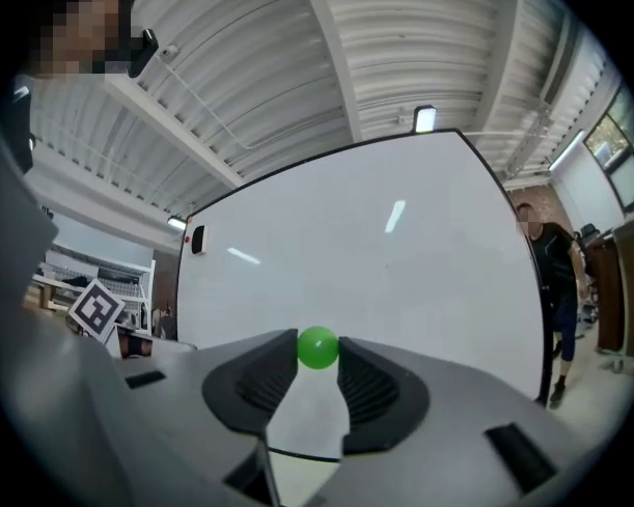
Which of these two is further from the camera: pixel (390, 248), pixel (211, 161)? Reply in plain English.
=> Pixel (211, 161) is more distant.
I need the actual distance from pixel (375, 325) to pixel (268, 197), not the on-screen one. Roughly is fine. Reply in plain English.
=> Straight line: 471 millimeters.
How far away from the viewer does pixel (268, 197) sit? Roughly is fine. Reply in plain English.
=> Depth: 484 millimeters.
Could you estimate how far pixel (375, 325) is from the camera? Roughly is fine. Reply in plain English.
=> It's 297 millimeters away.
How far off is pixel (207, 200) from whoever took this picture? Roughly is fine. Reply in plain English.
=> 2102 millimeters, roughly.
